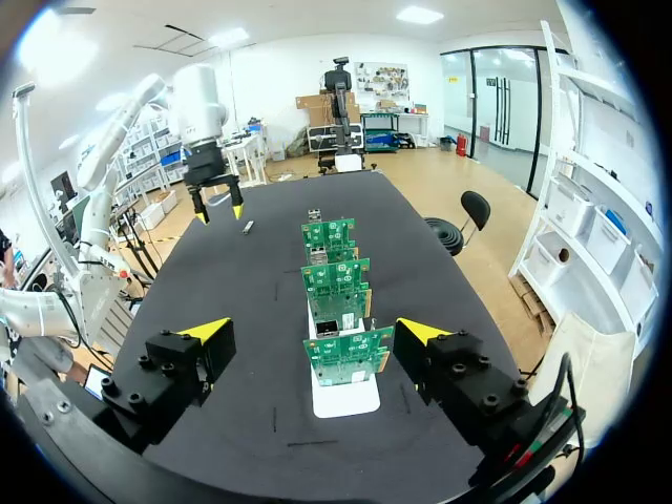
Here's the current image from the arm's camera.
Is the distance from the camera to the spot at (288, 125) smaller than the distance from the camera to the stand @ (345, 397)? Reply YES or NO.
NO
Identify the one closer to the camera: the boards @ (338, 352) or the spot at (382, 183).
The boards @ (338, 352)
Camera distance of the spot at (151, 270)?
164.2 centimetres
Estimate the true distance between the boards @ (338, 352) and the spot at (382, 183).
64.9 centimetres
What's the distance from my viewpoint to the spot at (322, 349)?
15.3 centimetres
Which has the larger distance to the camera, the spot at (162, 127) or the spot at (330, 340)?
The spot at (162, 127)
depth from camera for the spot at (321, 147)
296.5 centimetres
